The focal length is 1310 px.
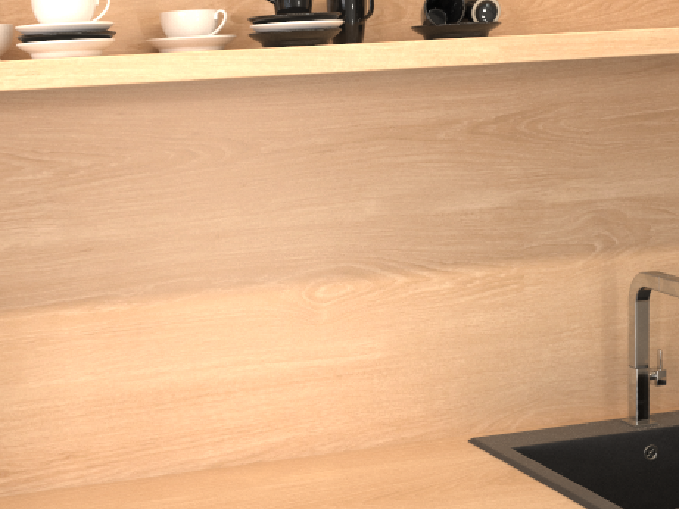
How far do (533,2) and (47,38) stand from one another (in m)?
0.92

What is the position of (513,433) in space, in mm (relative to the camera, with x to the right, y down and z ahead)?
(309, 321, 2381)

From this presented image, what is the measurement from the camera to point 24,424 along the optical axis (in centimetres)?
211

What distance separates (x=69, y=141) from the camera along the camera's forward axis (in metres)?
2.08

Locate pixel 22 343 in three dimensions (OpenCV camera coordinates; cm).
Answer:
(-52, 15, 209)

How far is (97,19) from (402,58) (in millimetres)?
460

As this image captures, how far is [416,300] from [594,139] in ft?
1.45

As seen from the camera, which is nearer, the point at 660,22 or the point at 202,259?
the point at 202,259

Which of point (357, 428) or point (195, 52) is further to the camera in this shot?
point (357, 428)

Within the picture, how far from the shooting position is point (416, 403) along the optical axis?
2.36m

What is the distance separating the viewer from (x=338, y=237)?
2266 millimetres

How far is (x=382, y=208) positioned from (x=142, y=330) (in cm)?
47

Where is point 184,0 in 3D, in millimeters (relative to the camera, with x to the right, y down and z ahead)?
(-252, -414, 2121)

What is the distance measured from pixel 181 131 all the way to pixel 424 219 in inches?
18.4

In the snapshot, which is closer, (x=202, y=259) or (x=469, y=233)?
(x=202, y=259)

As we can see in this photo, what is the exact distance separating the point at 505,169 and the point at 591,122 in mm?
186

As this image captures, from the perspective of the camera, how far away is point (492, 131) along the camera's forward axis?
7.70ft

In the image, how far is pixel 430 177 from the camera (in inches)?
91.1

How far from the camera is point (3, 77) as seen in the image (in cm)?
178

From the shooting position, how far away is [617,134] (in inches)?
95.9

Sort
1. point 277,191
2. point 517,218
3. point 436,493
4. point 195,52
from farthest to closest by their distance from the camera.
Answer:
point 517,218, point 277,191, point 436,493, point 195,52

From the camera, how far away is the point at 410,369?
234 centimetres

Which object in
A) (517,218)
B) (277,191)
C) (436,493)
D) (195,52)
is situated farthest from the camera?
(517,218)
